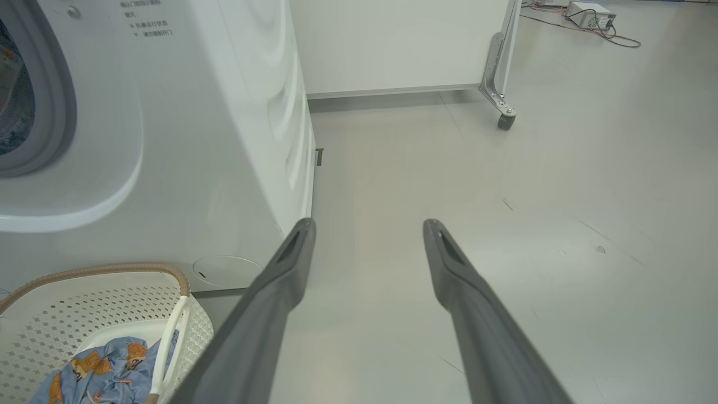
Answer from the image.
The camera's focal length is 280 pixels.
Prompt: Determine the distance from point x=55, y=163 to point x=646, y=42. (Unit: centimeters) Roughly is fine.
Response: The estimated distance from point x=646, y=42 to point x=55, y=163 is 234 cm.

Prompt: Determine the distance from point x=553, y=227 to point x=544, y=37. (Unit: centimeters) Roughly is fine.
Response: The estimated distance from point x=544, y=37 to point x=553, y=227 is 144 cm.

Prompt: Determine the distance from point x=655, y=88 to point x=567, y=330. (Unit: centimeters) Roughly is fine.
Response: The estimated distance from point x=567, y=330 to point x=655, y=88 is 119 cm.

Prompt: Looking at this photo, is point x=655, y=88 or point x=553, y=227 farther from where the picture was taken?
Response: Seen from the camera, of point x=655, y=88 and point x=553, y=227 the further one is point x=655, y=88.

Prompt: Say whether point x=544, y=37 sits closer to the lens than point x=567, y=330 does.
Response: No.

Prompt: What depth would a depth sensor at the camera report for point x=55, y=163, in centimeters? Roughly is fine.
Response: As far as I can tell, point x=55, y=163 is 29 cm from the camera.

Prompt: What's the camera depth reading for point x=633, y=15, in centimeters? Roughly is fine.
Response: From where the picture was taken, point x=633, y=15 is about 181 cm away.

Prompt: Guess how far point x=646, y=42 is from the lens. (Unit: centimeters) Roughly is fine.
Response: As far as I can tell, point x=646, y=42 is 140 cm from the camera.

